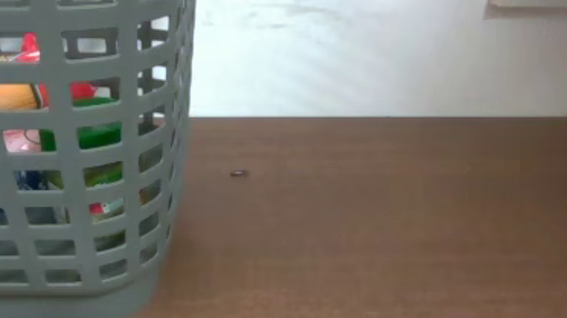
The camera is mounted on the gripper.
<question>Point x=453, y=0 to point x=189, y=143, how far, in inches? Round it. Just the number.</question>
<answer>13</answer>
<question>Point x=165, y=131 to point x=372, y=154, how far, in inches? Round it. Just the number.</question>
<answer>13</answer>
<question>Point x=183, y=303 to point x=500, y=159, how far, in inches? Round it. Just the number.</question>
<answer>15</answer>
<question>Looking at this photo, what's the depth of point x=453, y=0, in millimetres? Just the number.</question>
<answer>585</answer>
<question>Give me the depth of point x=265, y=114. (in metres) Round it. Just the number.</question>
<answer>0.63</answer>
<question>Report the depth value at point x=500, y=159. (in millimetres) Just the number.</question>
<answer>562</answer>
